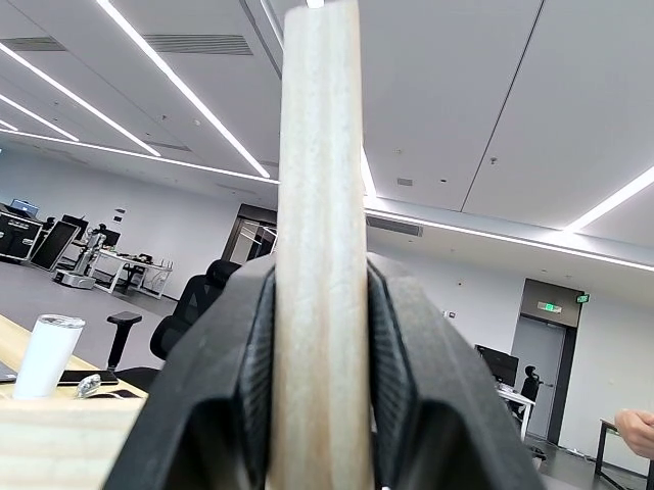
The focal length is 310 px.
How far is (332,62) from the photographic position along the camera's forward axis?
0.083 m

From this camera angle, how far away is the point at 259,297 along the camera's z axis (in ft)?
0.219

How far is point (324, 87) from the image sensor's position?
3.23 inches

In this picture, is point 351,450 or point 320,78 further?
point 320,78

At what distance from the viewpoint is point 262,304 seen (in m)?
0.066

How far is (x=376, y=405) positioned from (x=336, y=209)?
0.044 meters

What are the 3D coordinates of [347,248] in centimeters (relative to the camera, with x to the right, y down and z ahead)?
(0.5, -0.1, 7.1)

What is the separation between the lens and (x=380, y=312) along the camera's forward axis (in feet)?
0.215

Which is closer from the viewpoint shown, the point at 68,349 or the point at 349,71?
the point at 349,71

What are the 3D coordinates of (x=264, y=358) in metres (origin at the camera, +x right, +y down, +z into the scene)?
(-0.012, 0.021, 0.061)

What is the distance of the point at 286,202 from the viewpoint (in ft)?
0.248

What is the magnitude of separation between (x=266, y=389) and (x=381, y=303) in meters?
0.029

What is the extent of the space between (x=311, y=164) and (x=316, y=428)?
5.9cm

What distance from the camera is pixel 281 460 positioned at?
0.063 m

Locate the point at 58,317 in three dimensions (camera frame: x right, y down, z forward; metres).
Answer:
(-0.628, 0.155, 0.734)

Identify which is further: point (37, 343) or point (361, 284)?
point (37, 343)

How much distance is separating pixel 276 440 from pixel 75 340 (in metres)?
0.844

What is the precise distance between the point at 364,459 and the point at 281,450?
0.055 ft

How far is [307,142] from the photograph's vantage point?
3.10 inches

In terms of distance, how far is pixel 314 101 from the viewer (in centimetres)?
8.1

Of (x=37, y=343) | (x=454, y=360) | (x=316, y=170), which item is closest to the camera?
(x=454, y=360)

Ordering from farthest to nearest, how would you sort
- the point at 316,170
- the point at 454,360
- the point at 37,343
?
the point at 37,343 > the point at 316,170 > the point at 454,360
